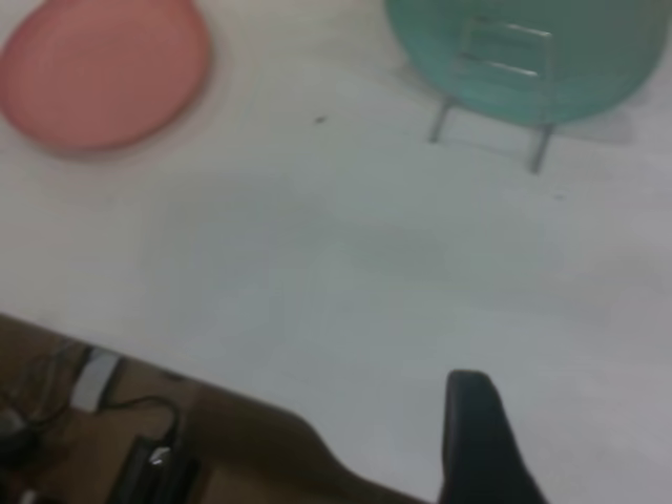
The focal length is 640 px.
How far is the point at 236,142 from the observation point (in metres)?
0.55

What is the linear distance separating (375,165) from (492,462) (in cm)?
44.4

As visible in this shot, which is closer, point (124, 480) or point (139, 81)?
point (139, 81)

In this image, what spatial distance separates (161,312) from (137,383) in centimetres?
103.3

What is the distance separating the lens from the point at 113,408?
1.43 m

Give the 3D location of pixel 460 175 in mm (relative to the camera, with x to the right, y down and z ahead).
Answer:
(103, -65, 508)

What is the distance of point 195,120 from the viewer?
570mm

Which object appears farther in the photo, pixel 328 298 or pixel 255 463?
pixel 255 463

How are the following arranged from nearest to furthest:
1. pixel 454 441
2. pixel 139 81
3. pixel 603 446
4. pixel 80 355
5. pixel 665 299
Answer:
pixel 454 441
pixel 603 446
pixel 665 299
pixel 139 81
pixel 80 355

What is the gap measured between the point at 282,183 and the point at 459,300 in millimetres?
175

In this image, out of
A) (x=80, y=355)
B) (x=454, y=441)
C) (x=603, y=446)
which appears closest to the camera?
(x=454, y=441)

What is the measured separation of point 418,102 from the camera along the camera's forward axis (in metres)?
0.55

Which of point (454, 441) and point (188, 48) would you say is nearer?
point (454, 441)

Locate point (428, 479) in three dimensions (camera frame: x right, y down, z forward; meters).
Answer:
(0.063, 0.143, 0.413)

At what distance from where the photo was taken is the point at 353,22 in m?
0.59

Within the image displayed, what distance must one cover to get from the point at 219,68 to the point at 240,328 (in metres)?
0.26

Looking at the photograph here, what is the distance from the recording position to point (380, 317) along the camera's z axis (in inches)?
18.28

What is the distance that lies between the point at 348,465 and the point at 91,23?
1.605 ft

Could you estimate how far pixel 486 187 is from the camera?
50.0 centimetres

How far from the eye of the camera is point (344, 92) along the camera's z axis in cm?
56.1

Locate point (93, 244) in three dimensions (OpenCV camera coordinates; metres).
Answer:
(-0.194, -0.011, 0.527)

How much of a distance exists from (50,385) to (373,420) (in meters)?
1.21

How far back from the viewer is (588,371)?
429 mm
